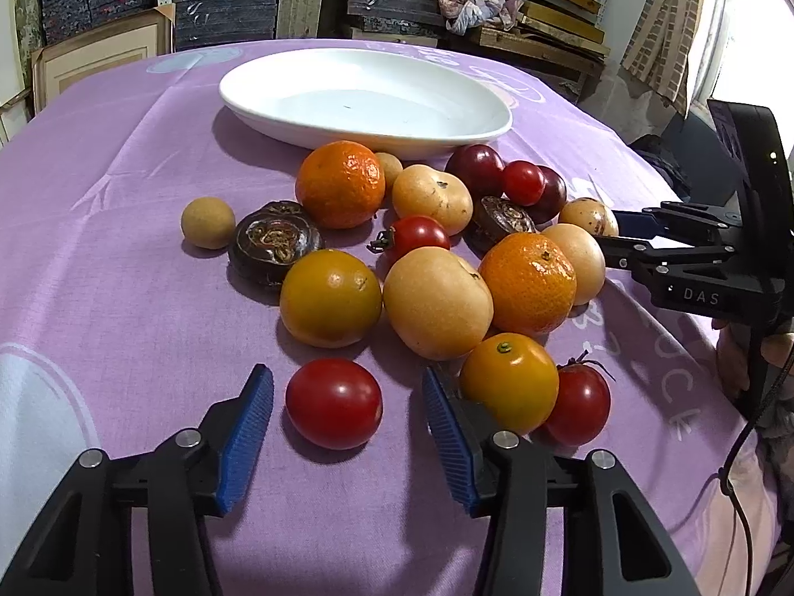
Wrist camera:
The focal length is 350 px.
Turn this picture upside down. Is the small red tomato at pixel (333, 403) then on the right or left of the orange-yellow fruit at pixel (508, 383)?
right
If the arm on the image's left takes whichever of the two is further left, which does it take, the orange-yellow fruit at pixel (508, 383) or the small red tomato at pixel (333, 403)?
the small red tomato
